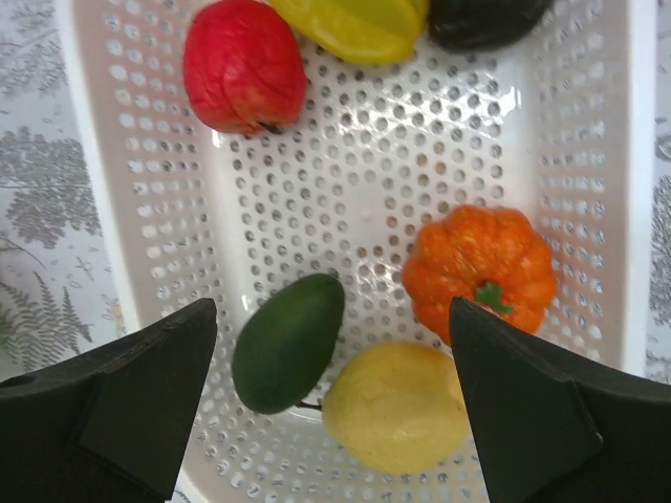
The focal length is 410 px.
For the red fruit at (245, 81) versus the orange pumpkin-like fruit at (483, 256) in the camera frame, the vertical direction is up.
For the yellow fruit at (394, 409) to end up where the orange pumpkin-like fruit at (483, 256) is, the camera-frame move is 4 centimeters right, 8 centimeters up and 1 centimeter back.
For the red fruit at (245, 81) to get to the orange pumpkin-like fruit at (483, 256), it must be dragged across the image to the right.
